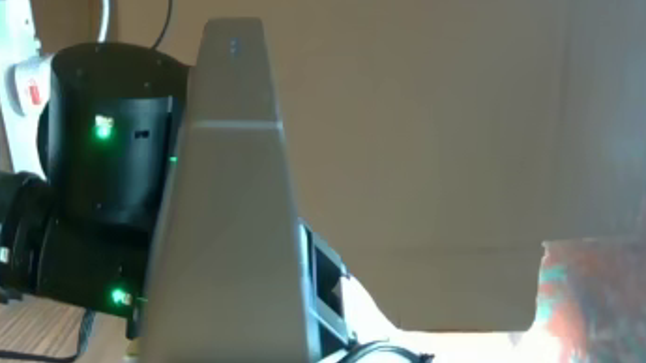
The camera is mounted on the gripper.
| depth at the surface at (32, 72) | 49.6 centimetres |
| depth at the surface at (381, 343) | 30.0 centimetres |
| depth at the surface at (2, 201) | 25.2 centimetres |
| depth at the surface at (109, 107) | 21.6 centimetres |
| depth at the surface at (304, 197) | 94.3 centimetres |
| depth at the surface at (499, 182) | 95.4 centimetres |
